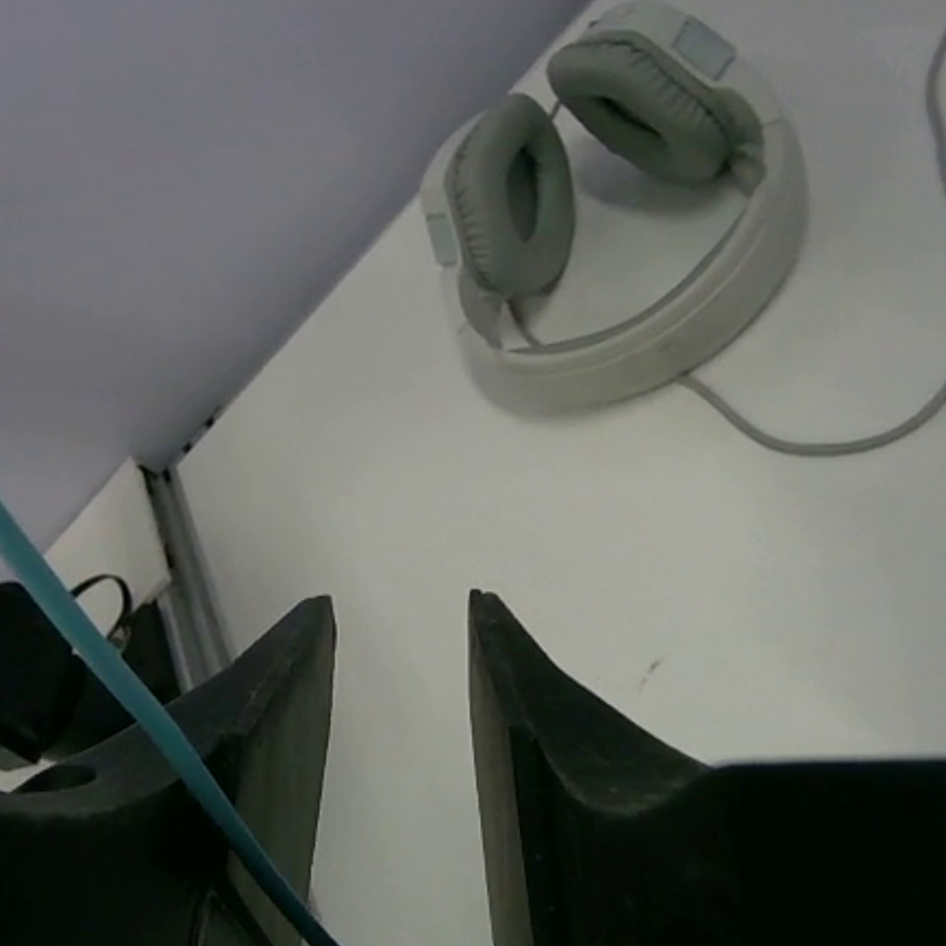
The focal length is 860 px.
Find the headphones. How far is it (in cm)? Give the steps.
Pixel: (651, 81)
Opposite edges: (461, 343), (771, 93)
Apparent size = √((771 - 461)² + (343 - 93)²) = 398 px
Actual size ≈ 17.9 cm
Distance from the camera = focal length · actual size / apparent size = 860 · 17.9 / 398 = 38.7 cm
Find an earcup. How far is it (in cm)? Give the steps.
Pixel: (509, 170)
Opposite edges: (490, 108), (536, 292)
Apparent size = √((536 - 490)² + (292 - 108)²) = 190 px
Actual size ≈ 9.9 cm
Distance from the camera = focal length · actual size / apparent size = 860 · 9.9 / 190 = 44.8 cm
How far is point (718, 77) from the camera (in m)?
0.385
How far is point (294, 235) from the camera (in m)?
0.696
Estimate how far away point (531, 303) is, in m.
0.491
